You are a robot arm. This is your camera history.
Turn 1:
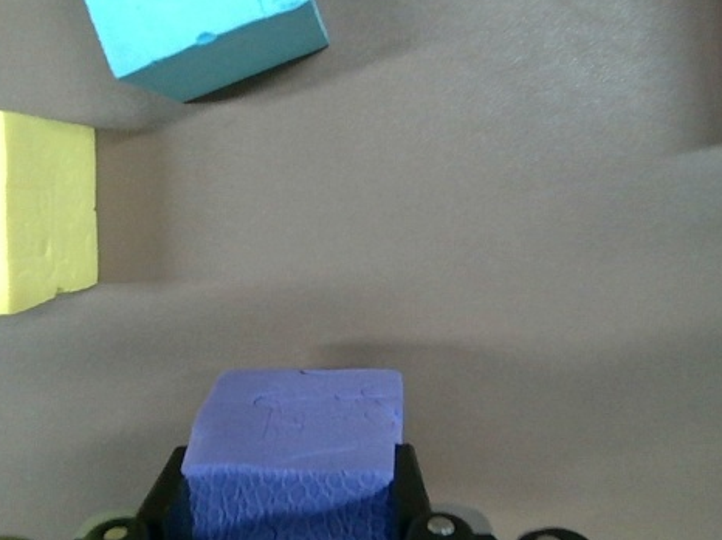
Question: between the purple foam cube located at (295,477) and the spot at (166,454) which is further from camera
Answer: The spot at (166,454)

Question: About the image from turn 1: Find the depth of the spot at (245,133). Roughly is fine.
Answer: 23 centimetres

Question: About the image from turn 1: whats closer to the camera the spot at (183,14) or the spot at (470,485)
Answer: The spot at (183,14)

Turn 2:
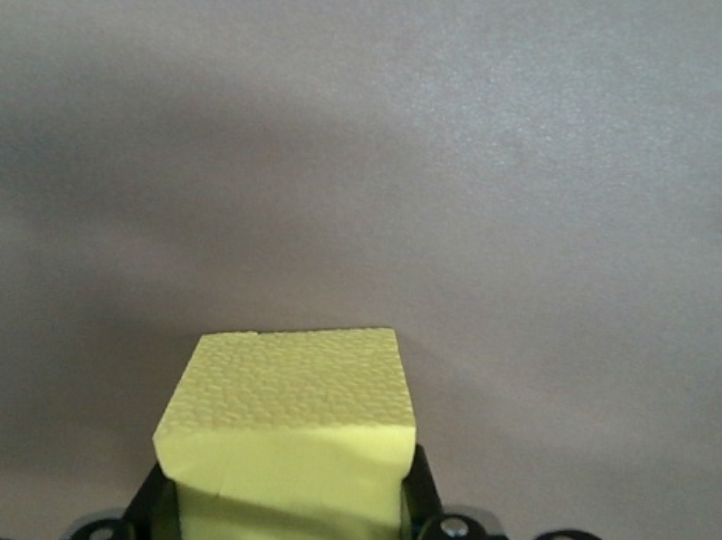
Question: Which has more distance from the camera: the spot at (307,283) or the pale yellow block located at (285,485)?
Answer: The spot at (307,283)

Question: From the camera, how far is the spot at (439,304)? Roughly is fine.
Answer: 19 centimetres

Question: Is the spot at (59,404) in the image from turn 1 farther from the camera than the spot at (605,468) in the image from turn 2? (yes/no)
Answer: Yes

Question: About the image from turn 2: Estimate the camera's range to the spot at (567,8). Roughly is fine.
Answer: 17 centimetres

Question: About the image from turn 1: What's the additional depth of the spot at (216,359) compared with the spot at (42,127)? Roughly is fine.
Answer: 5 centimetres

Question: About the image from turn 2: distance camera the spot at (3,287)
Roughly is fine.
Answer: 18 centimetres

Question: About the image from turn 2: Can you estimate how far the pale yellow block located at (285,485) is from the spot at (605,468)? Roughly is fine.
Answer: 12 centimetres

